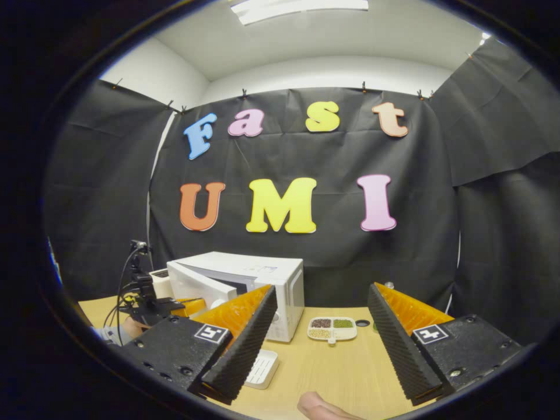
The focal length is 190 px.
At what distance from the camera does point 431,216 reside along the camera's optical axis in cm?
65.2

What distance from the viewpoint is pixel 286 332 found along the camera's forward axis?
16.46 inches

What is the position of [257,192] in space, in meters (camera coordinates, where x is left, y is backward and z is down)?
(0.121, -0.979, -0.106)

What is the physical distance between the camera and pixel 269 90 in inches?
44.19

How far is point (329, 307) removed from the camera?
755mm

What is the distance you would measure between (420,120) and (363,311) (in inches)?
45.70

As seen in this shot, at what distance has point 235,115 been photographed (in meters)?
1.039

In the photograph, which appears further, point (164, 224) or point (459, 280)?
point (164, 224)

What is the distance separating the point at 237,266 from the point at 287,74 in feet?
5.325

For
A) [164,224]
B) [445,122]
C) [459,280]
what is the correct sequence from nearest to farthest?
[459,280] → [445,122] → [164,224]

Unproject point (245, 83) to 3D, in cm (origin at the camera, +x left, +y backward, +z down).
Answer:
(39.8, -130.4, -129.7)

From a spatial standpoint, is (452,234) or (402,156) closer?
(452,234)

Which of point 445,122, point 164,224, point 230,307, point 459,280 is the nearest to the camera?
point 230,307

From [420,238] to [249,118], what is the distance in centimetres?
122.0

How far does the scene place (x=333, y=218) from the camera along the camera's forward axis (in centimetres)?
83.4

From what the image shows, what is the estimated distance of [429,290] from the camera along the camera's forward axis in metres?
0.595

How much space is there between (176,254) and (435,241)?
1396mm

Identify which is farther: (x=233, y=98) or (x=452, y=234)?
(x=233, y=98)

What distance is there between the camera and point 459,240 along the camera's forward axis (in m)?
0.554

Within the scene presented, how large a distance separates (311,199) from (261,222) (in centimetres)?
28.4

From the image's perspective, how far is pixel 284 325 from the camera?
420 millimetres

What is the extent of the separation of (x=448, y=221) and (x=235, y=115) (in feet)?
4.566

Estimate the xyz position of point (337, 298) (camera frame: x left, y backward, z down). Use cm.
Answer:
(-25.1, -75.5, 47.8)
